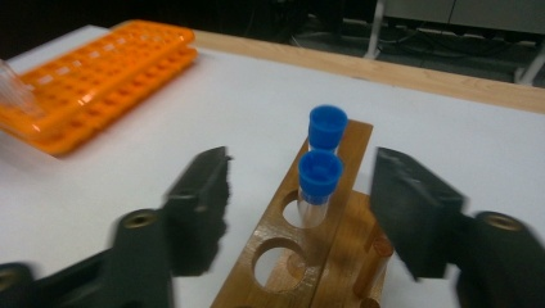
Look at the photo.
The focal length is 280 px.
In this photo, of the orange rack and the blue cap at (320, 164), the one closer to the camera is the blue cap.
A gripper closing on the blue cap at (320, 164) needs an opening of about 1.5 centimeters.
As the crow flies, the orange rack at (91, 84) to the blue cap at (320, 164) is 31.4 centimeters.
